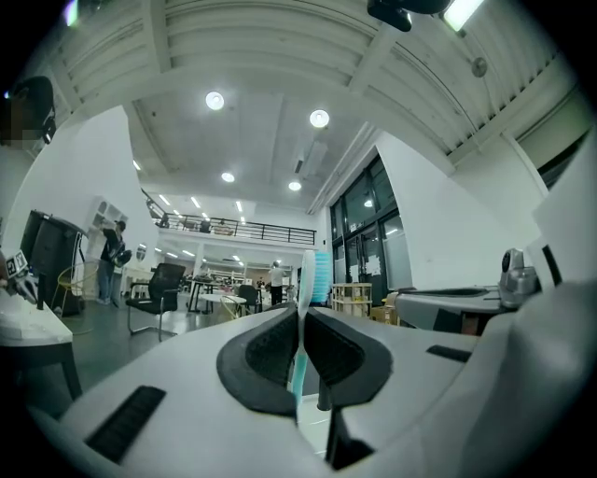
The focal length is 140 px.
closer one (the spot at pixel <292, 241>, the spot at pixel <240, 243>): the spot at pixel <240, 243>
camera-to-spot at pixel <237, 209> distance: 666 centimetres
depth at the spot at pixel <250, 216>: 661 centimetres
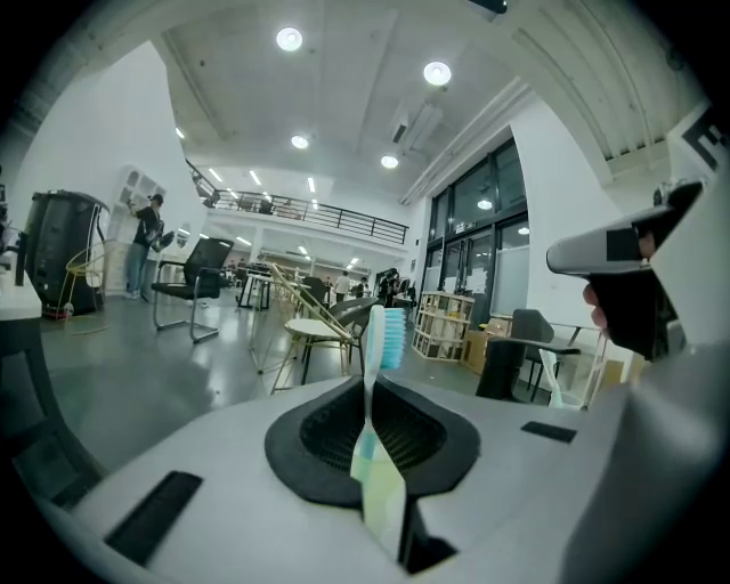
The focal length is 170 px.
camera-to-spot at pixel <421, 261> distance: 515 centimetres
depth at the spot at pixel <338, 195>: 557 centimetres
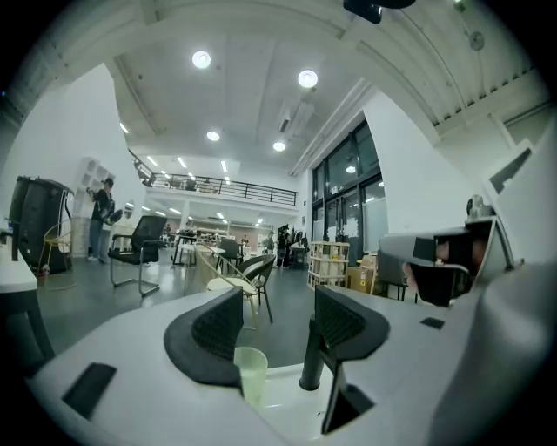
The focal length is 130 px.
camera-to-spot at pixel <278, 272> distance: 354 centimetres
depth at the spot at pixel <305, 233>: 527 centimetres
